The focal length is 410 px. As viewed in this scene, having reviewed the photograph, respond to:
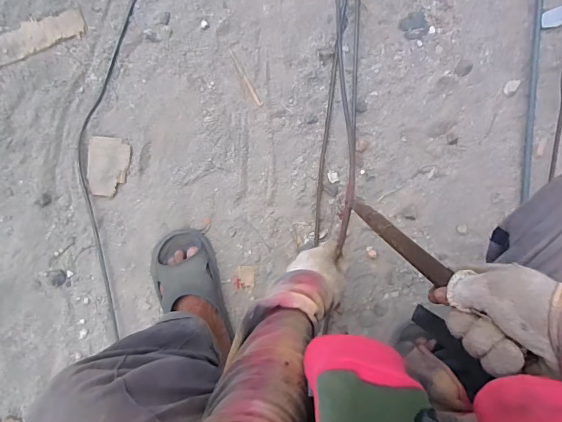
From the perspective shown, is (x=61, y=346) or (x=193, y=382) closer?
(x=193, y=382)

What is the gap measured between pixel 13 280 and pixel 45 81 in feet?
1.146

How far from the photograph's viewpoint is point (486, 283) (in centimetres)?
32.9

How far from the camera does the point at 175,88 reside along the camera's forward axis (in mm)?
688

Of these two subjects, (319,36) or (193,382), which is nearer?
(193,382)

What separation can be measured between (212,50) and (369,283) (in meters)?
0.474

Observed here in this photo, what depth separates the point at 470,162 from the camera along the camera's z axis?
2.303 feet

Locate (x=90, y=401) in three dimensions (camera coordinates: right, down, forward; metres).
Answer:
(-0.132, 0.131, 0.279)

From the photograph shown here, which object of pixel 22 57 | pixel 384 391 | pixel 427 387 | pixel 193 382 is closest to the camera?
pixel 384 391

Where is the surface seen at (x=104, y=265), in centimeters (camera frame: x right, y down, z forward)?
(-30.9, 9.5, 70.1)

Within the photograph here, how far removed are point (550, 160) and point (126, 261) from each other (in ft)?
2.345

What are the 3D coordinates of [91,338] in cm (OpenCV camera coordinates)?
(-32.7, 21.9, 69.3)

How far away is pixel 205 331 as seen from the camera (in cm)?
59.0

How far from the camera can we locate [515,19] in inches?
26.81

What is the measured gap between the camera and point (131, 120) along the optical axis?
694 mm

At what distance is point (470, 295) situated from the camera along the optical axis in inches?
13.32

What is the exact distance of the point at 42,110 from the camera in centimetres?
68.9

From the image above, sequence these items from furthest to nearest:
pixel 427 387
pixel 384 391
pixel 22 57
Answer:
1. pixel 22 57
2. pixel 427 387
3. pixel 384 391

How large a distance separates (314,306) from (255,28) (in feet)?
1.573

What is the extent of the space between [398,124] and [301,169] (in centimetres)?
17.9

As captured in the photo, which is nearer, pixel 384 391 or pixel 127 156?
pixel 384 391

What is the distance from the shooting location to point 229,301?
69.5 centimetres

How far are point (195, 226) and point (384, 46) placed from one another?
0.442 m
